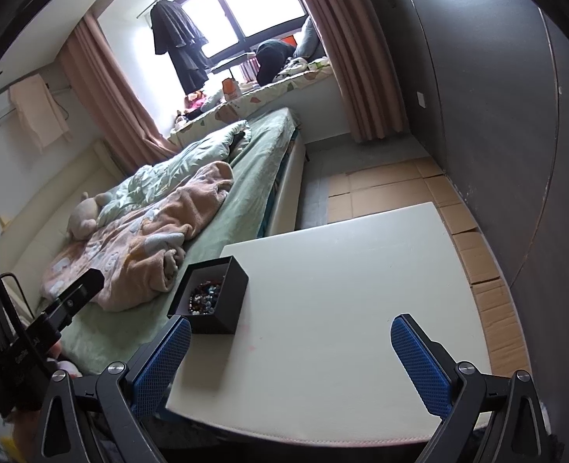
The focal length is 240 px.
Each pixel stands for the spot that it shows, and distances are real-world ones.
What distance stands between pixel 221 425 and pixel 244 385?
6.6 cm

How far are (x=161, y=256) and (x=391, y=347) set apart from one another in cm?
48.8

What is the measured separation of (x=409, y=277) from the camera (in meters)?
0.290

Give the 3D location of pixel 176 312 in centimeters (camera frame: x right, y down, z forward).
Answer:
(-18.2, 13.2, 35.6)

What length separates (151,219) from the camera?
65.1 cm

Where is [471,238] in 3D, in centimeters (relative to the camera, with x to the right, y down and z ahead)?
(73.2, 1.4, 73.1)

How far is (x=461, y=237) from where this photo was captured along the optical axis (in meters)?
0.759

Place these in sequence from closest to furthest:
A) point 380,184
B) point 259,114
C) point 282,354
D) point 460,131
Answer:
point 282,354, point 460,131, point 380,184, point 259,114

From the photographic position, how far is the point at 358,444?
15.9 centimetres

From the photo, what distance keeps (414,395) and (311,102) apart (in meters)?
1.812

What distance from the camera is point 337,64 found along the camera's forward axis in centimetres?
124.5

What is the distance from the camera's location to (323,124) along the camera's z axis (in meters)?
1.698

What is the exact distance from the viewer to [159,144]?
1868 millimetres

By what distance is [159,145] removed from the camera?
6.114 feet

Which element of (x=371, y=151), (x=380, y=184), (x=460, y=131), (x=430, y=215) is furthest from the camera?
(x=371, y=151)

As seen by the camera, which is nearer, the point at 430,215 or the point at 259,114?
the point at 430,215

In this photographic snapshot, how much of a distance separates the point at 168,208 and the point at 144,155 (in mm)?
1756

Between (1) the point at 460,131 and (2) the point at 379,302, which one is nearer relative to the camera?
(2) the point at 379,302

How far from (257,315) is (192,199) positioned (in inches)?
17.72

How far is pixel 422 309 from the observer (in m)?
0.247

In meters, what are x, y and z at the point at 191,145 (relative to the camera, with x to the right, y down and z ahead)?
(-0.506, -0.475, 1.182)

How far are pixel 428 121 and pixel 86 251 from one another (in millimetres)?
2098

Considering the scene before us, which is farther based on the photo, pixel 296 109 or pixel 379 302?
pixel 296 109
